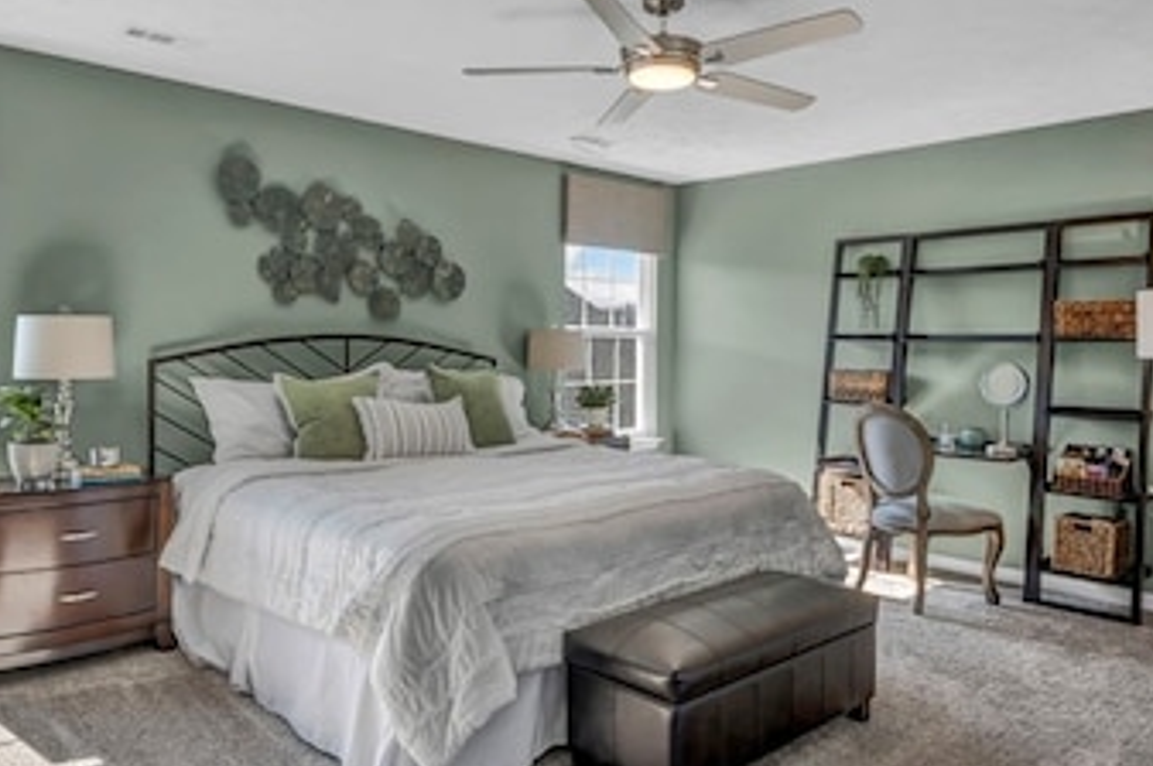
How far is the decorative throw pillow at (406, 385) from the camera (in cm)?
493.9
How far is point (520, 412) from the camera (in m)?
5.25
